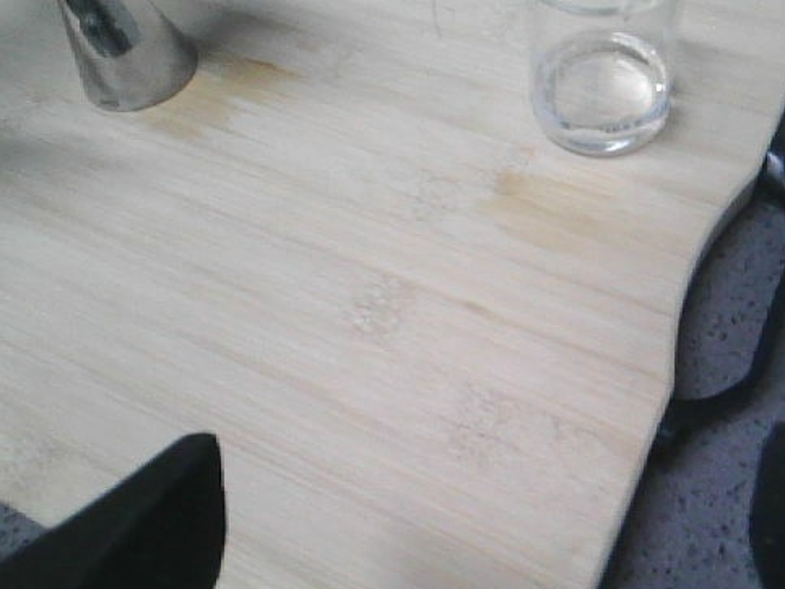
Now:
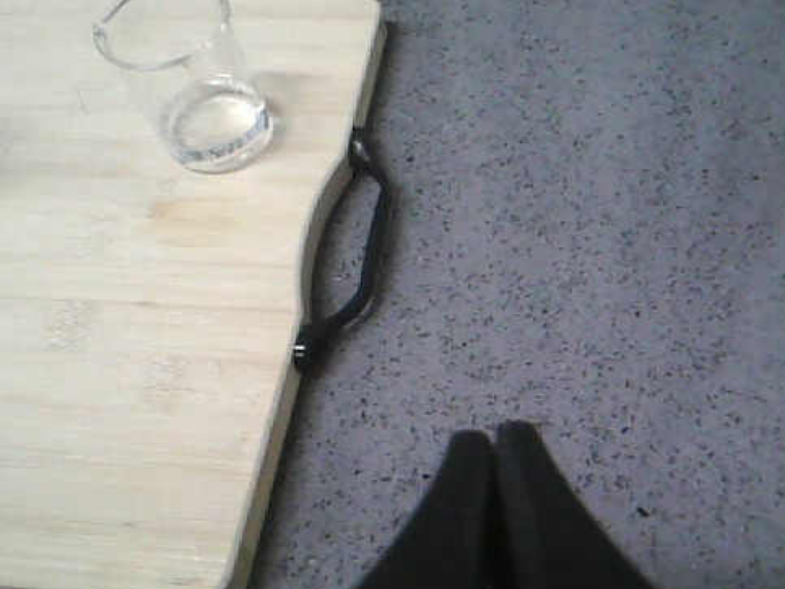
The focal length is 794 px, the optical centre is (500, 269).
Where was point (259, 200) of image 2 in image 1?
[634, 206]
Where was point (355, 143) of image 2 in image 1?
[772, 159]
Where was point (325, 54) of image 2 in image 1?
[749, 27]
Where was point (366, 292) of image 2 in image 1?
[756, 374]
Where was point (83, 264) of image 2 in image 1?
[409, 230]
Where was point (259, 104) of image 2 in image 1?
[662, 81]
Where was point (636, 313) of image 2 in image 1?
out of view
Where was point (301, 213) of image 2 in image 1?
[689, 240]
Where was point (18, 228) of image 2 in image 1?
[343, 161]
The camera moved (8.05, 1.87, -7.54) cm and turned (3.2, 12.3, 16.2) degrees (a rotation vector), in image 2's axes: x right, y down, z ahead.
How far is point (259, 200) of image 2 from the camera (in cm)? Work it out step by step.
Match in image 1: (634, 206)
Lens distortion: small
With the camera's turn undone = (634, 206) rotated by (-3.2, -12.3, -16.2) degrees = (448, 240)
Shift in x = 448 - 259 = 189 px
Pixels from centre = 448 - 500 = -52 px
Depth = (focal length * move right - pixels from centre * move ahead) / shift = (794 * 8.05 - (-52) * (-7.54)) / 189 = (6391.7 - 392.08) / 189 = 5999.62 / 189 = 31.7 cm
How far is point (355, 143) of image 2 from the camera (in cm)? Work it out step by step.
Match in image 1: (772, 159)
Lens distortion: small
With the camera's turn undone = (772, 159) rotated by (-3.2, -12.3, -16.2) degrees = (560, 163)
Shift in x = 560 - 355 = 205 px
Pixels from centre = 560 - 500 = 60 px
Depth = (focal length * move right - pixels from centre * move ahead) / shift = (794 * 8.05 - 60 * (-7.54)) / 205 = (6391.7 - (-452.4)) / 205 = 6844.1 / 205 = 33.4 cm
